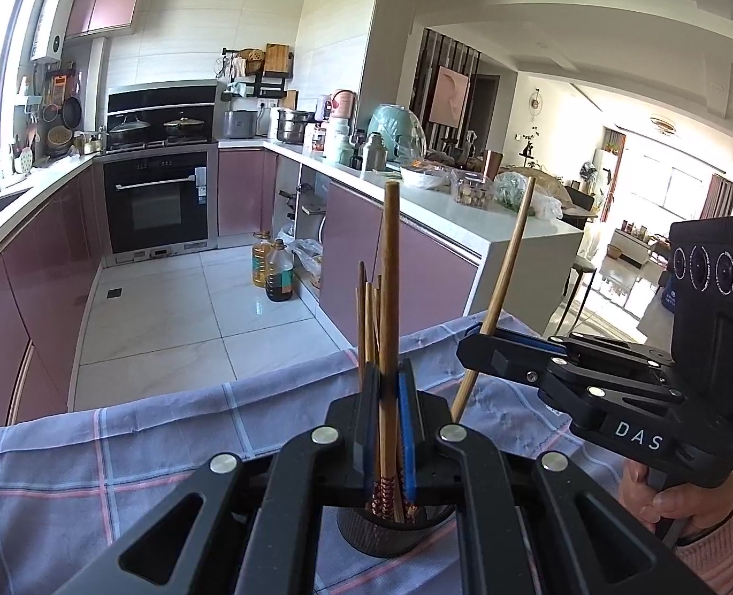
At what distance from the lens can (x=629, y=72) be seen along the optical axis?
2.112 meters

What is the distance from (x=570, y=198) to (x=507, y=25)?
2013 mm

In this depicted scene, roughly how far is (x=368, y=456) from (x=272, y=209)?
228.5cm

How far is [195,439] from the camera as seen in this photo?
282 mm

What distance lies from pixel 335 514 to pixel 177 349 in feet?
4.605

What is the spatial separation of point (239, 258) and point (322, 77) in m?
1.381

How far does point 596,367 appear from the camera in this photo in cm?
14.2

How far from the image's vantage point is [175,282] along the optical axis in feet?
5.939

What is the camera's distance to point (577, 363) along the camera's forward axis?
14.3cm

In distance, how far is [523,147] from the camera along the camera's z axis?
13.257 feet

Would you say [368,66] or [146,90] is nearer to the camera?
[368,66]

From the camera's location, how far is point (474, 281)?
757 millimetres

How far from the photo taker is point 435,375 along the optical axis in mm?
419

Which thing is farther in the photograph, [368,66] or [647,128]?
[647,128]

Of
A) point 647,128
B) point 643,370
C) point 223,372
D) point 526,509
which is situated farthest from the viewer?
point 647,128

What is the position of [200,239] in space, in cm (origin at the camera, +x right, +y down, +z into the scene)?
(-119.8, -40.8, 213.7)

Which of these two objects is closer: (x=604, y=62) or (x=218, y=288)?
(x=218, y=288)

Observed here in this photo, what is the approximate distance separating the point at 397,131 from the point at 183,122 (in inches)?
58.53

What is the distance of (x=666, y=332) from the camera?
7.719 ft

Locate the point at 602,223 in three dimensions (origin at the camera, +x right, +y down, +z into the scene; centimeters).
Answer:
(400.9, -123.7, 447.3)

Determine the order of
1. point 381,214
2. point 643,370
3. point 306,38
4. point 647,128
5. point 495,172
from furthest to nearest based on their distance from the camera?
point 647,128 > point 306,38 > point 495,172 > point 381,214 > point 643,370

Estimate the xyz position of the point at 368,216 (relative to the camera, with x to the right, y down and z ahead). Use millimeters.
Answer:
(7, -280, 1123)

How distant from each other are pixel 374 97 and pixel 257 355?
148.6cm
